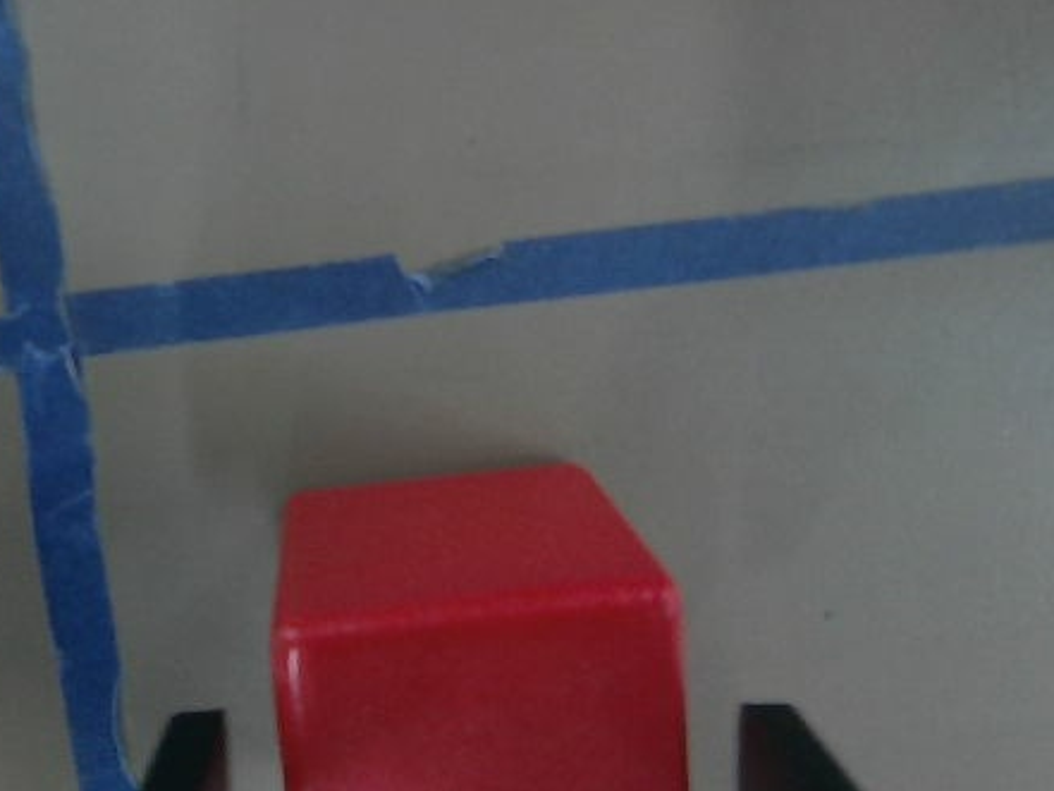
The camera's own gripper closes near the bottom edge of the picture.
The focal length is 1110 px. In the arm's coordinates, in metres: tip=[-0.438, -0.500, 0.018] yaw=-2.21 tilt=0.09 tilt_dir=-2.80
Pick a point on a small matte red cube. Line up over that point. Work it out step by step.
Small matte red cube: at (476, 629)
Spot straight below the gripper: (477, 755)
Error right in the picture ≈ -0.003 m
Error up in the picture ≈ 0.030 m
Picture right, in the arm's axes = (cos(yaw), sin(yaw)) = (cos(-2.21), sin(-2.21)) = (-0.597, -0.803)
Picture up, in the arm's axes = (-sin(yaw), cos(yaw)) = (0.803, -0.597)
Move = error right * picture right + error up * picture up = -0.003 * (-0.597, -0.803) + 0.030 * (0.803, -0.597) = (0.026, -0.016) m
Target = tip + move = (-0.438, -0.500) + (0.026, -0.016) = (-0.412, -0.516) m
Distance to move = sqrt(0.026^2 + (-0.016)^2) = 0.031 m
Lined up already (within 0.02 m)? 0.031 >= 0.02, so no
